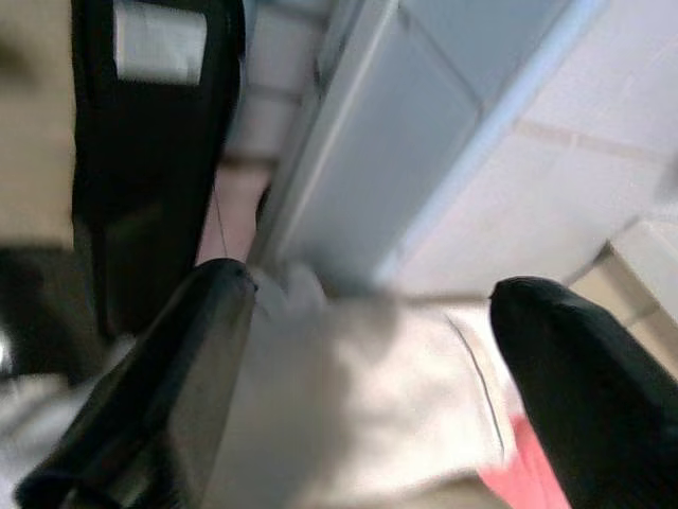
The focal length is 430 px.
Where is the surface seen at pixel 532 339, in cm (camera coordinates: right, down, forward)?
(3.8, 1.8, 8.2)

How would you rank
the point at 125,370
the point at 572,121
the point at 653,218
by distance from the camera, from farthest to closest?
the point at 653,218 → the point at 572,121 → the point at 125,370

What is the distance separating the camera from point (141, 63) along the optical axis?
312 mm

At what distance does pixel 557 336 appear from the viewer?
73mm

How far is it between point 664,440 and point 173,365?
0.221ft

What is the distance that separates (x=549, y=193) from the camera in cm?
26.4

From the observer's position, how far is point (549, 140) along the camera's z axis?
0.220 metres

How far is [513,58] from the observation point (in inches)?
7.97

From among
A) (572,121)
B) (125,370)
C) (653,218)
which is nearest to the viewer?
(125,370)

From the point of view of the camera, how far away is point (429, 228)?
0.265m

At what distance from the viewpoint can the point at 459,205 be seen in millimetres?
248

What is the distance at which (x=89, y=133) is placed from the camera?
0.338 meters

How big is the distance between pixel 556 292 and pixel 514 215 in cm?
20.5

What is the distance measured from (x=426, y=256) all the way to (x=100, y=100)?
27.1 centimetres

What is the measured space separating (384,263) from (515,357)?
21.4cm

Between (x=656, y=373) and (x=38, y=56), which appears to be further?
(x=38, y=56)

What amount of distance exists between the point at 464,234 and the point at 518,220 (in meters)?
0.039

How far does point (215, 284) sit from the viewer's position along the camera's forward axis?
0.082m

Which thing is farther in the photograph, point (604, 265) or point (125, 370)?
point (604, 265)

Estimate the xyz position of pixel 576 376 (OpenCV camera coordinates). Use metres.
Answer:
(0.039, 0.021, 0.068)

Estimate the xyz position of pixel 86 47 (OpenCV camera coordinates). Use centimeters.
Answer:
(-17.2, -14.0, 29.0)

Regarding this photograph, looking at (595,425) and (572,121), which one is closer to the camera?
(595,425)
